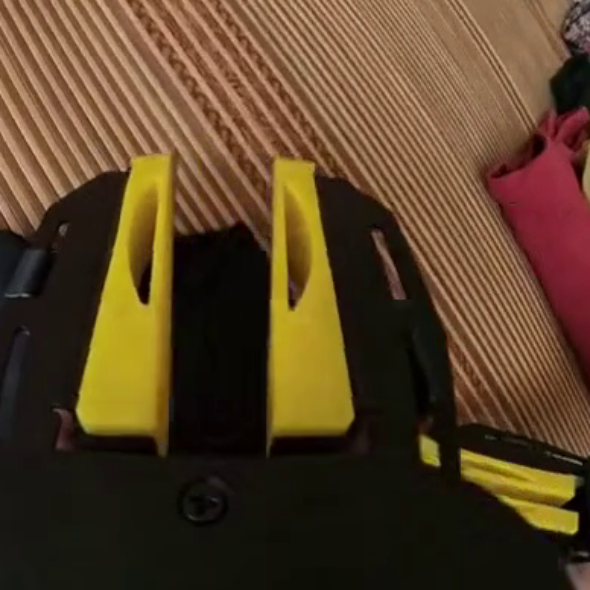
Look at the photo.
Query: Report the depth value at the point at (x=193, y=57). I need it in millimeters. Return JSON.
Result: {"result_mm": 173}
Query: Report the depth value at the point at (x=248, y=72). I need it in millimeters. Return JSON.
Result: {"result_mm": 188}
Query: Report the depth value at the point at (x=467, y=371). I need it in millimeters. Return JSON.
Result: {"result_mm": 240}
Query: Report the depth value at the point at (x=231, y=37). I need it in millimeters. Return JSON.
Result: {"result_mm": 187}
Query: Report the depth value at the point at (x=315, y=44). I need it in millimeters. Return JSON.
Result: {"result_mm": 217}
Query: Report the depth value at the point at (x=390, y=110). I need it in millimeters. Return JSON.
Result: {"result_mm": 238}
